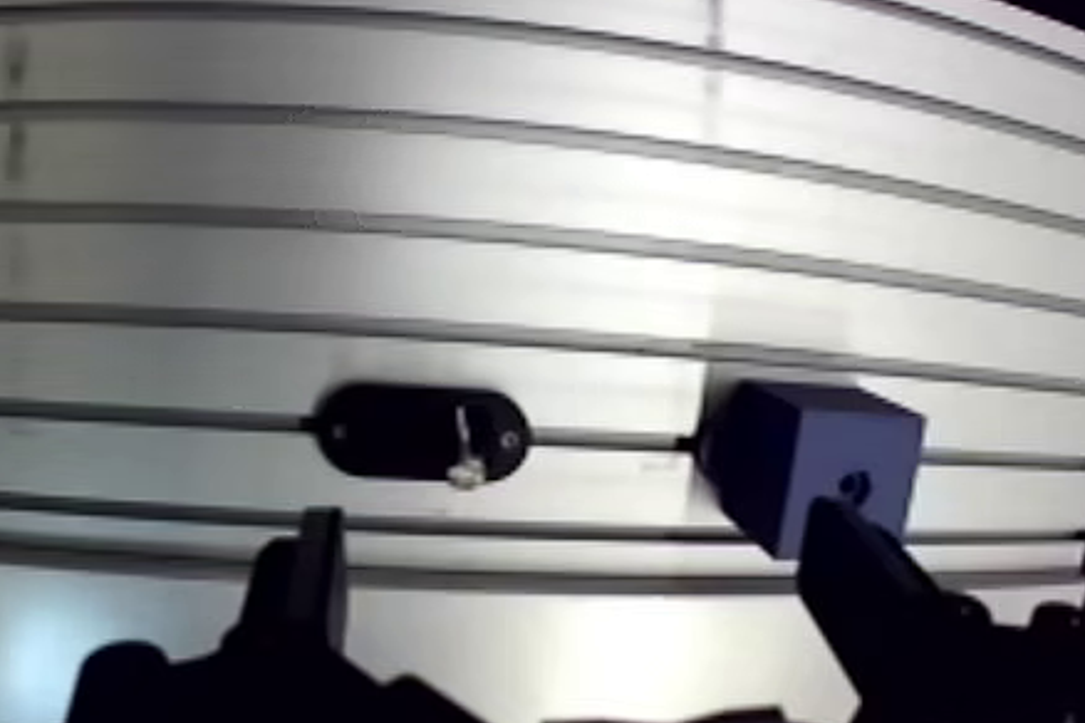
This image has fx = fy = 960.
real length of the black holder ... 114mm
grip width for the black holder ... 45mm
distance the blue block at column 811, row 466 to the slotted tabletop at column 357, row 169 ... 255mm
